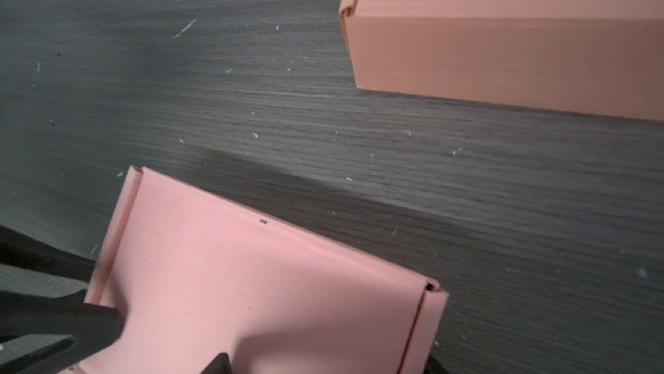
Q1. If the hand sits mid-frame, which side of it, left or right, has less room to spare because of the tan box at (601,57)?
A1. right

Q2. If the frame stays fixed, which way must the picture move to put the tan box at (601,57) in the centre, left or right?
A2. left

